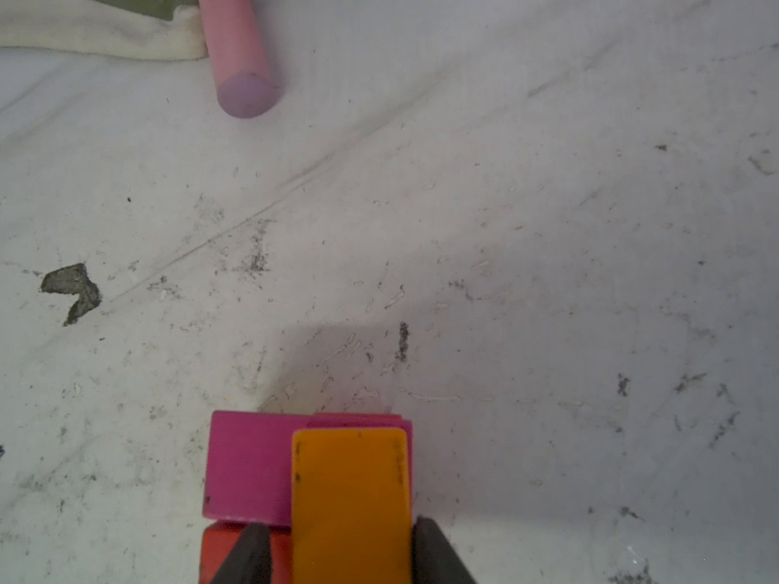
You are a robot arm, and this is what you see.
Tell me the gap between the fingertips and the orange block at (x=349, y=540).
0.8 centimetres
